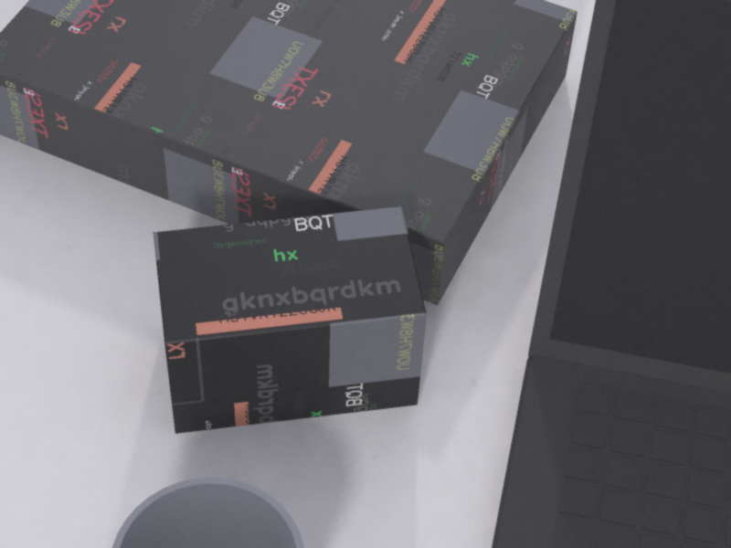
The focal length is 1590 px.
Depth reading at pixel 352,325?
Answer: 71.3 centimeters
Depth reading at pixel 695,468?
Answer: 74.3 centimeters
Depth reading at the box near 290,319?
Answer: 71.1 centimeters
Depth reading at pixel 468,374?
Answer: 78.7 centimeters
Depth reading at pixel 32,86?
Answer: 82.8 centimeters
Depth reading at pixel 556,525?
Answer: 72.3 centimeters
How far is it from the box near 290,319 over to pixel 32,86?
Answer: 21.7 centimeters
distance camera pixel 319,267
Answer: 73.0 centimeters
